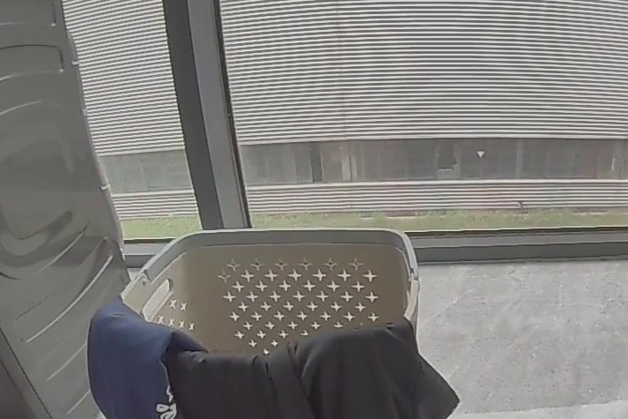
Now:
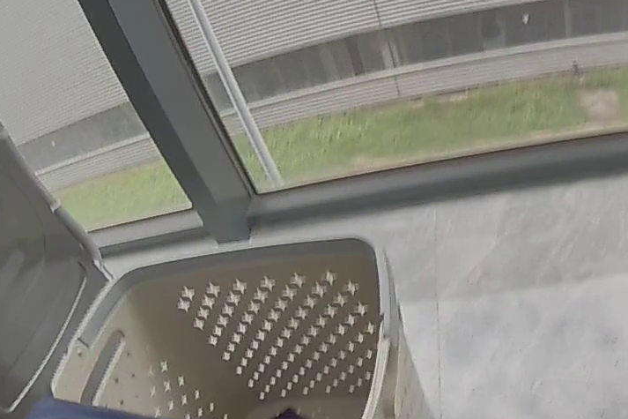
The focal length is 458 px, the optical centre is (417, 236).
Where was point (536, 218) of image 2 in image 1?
[491, 286]
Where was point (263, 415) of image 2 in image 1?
hidden
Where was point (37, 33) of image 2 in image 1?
[101, 51]
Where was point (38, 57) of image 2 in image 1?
[94, 71]
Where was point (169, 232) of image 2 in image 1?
hidden
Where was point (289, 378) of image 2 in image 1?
hidden
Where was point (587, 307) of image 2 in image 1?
[530, 348]
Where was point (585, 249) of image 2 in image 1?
[529, 310]
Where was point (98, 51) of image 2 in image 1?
[152, 81]
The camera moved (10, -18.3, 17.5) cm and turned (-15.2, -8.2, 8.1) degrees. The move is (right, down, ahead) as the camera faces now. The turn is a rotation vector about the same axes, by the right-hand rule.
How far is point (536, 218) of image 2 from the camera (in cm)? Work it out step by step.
Same point in image 1: (491, 286)
Lens distortion: small
Corrected for the turn = (491, 286) rotated by (15.2, 8.2, -8.1) degrees = (559, 147)
Parallax in y = 147 - 218 = -71 px
Pixels from centre = 147 - 236 = -89 px
Depth = (focal length * move down - pixels from centre * move ahead) / parallax = (458 * (-18.3) - (-89) * 17.5) / (-71) = (-8381.4 - (-1557.5)) / (-71) = -6823.9 / (-71) = 96.1 cm
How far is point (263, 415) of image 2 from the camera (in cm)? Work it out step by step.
Same point in image 1: hidden, so can't triangulate
Depth by eye: about 71.6 cm
